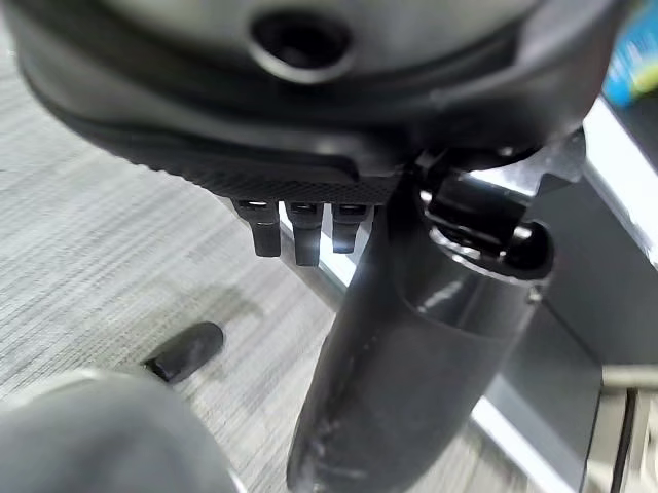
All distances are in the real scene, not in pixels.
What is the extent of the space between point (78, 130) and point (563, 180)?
8.9 cm

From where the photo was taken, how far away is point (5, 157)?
0.490 metres

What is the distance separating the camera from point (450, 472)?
0.611 m

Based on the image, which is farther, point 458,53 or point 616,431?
point 616,431

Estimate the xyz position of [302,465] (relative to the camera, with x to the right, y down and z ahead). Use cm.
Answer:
(-1.3, 6.5, 9.9)

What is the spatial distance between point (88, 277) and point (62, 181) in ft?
0.561

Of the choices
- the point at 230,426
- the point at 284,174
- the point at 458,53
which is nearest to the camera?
the point at 458,53

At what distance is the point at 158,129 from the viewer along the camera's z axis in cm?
5.1

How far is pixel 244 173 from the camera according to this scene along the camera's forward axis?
6.2cm

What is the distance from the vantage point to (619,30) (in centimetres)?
4.2

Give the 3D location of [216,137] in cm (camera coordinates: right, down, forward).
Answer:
(-2.1, -2.0, 5.2)

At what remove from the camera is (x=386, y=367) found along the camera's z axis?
0.070 meters

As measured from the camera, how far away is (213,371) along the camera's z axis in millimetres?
520

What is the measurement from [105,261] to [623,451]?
1026 mm

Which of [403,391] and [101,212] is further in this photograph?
[101,212]

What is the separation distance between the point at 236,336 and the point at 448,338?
0.539 metres

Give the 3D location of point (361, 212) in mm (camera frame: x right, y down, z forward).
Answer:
(8, -21, 142)

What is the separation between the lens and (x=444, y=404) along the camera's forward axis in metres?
0.071

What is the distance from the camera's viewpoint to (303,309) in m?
0.600

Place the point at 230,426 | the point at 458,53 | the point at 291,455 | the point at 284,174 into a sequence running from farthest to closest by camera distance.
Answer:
1. the point at 230,426
2. the point at 291,455
3. the point at 284,174
4. the point at 458,53

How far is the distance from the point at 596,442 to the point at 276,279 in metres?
0.683

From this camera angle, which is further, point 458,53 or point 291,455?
point 291,455
